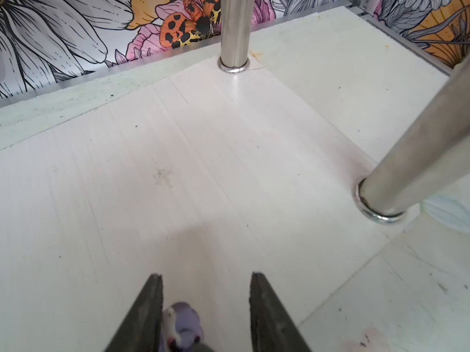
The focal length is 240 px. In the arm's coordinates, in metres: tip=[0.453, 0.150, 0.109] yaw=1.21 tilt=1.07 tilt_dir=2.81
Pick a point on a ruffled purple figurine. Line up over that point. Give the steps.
Ruffled purple figurine: pixel (182, 330)
Spot straight below the gripper: (208, 297)
Error right in the picture ~ -0.013 m
Error up in the picture ~ -0.013 m
Picture right, in the arm's axes = (cos(yaw), sin(yaw)) = (cos(1.21), sin(1.21)) = (0.353, 0.936)
Picture up, in the arm's axes = (-sin(yaw), cos(yaw)) = (-0.936, 0.353)
Move = error right * picture right + error up * picture up = -0.013 * (0.353, 0.936) + (-0.013) * (-0.936, 0.353) = (0.008, -0.017) m
Target = tip + move = (0.453, 0.150) + (0.008, -0.017) = (0.461, 0.133) m
Distance to move = sqrt(0.008**2 + (-0.017)**2) = 0.019 m
Lined up before the move (within 0.02 m)? 0.019 < 0.02, so yes
